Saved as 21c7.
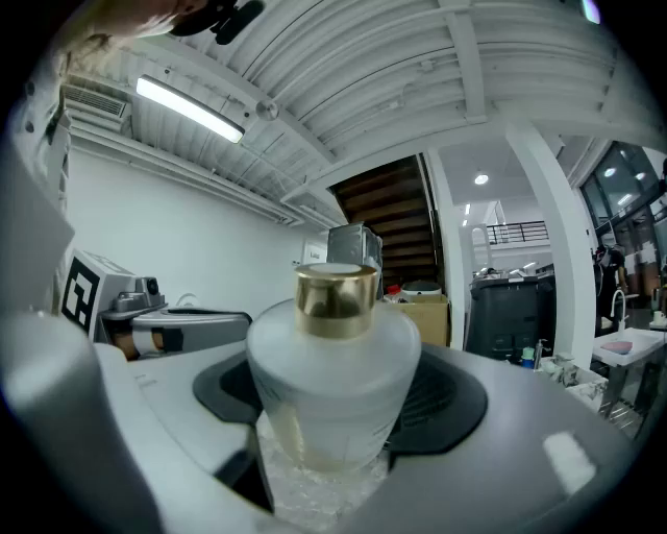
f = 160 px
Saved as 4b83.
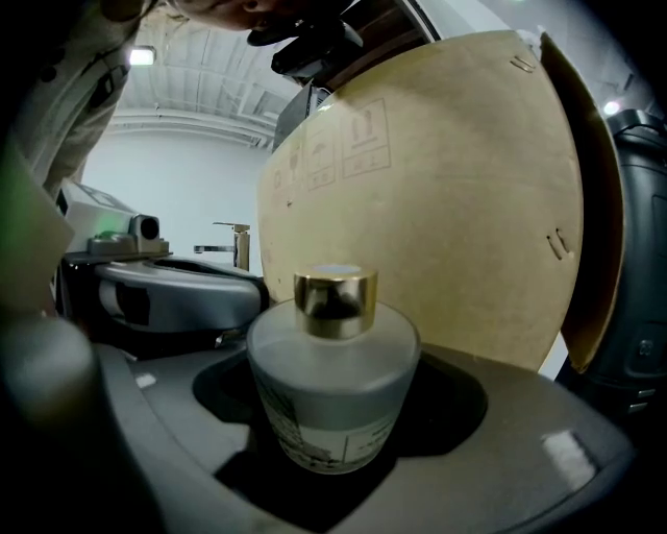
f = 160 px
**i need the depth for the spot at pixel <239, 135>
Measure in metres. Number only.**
1.74

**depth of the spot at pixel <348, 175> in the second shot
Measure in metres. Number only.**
0.14

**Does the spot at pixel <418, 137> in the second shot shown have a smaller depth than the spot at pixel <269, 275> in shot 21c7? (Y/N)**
Y

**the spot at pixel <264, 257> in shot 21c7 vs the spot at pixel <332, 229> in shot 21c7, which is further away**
spot at pixel <264, 257> in shot 21c7

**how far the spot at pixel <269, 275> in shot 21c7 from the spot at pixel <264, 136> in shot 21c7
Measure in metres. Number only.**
2.22

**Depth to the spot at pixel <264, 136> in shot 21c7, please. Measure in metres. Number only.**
1.47

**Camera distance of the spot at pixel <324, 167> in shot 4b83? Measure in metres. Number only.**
0.16

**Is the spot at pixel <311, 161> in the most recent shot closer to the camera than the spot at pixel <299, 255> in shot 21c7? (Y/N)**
Y

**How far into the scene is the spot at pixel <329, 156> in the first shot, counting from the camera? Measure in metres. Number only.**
1.72

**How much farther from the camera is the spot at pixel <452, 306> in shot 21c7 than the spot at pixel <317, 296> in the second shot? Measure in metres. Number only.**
0.92

